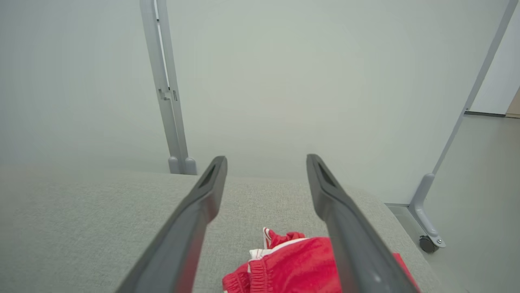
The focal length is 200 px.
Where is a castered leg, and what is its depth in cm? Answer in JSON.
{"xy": [426, 243], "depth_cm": 71.8}
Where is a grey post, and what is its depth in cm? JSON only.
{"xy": [166, 93], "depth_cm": 69.0}
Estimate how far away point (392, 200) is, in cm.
81.4
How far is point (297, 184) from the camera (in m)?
0.48
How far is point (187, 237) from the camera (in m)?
0.07
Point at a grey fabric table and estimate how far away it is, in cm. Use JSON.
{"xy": [81, 211], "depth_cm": 35.4}
